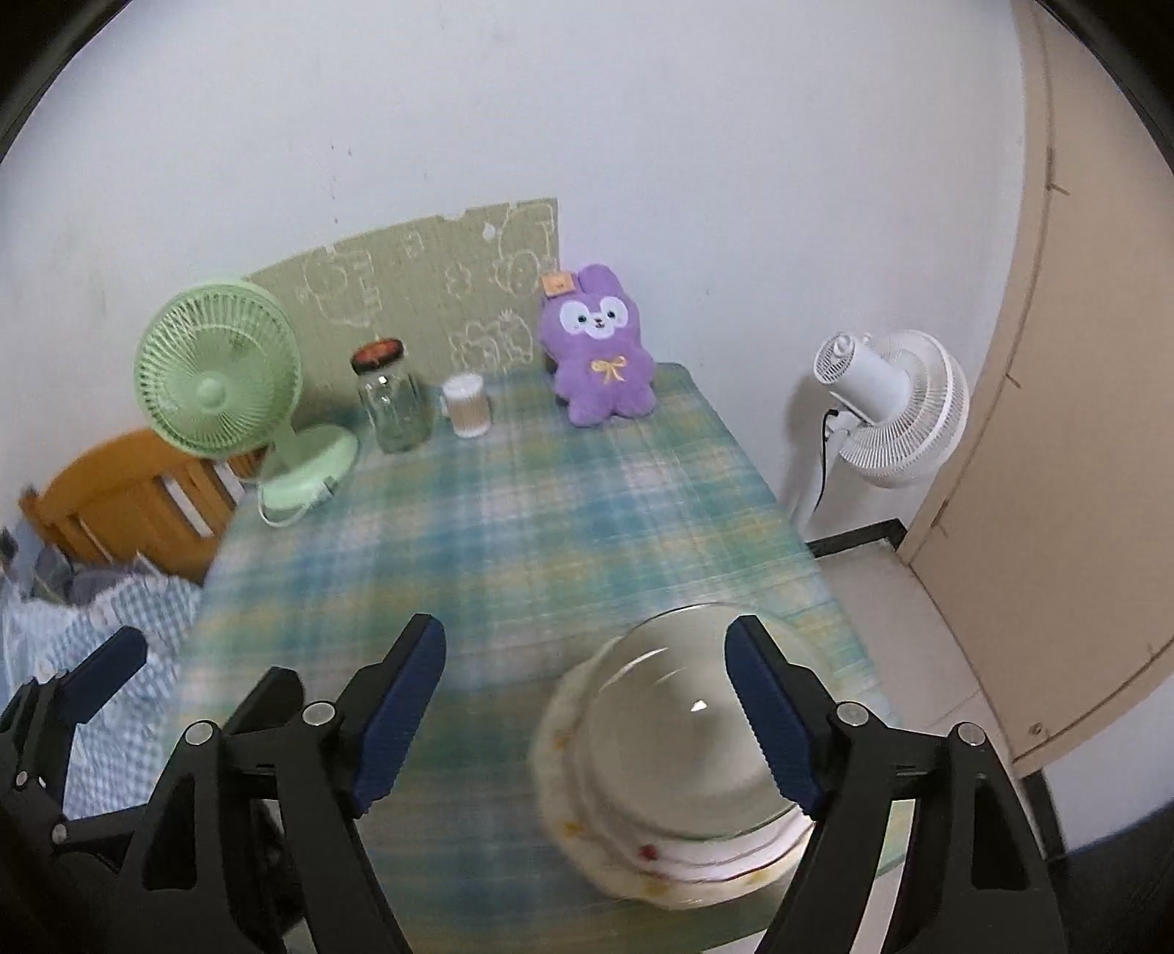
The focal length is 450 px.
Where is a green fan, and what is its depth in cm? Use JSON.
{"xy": [218, 362], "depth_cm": 33.7}
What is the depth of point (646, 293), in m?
0.644
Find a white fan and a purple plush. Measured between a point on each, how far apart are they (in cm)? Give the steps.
White fan: at (902, 392), depth ≈ 59.6 cm
Purple plush: at (588, 329), depth ≈ 55.8 cm
Offset in the image plane ≈ 52.1 cm
Depth offset = 59.6 − 55.8 = 3.8 cm
Distance = √(offset in the image plane² + depth offset²) = √(52.1² + 3.8²) = 52.2 cm
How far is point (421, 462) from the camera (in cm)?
56.7
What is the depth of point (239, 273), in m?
0.461
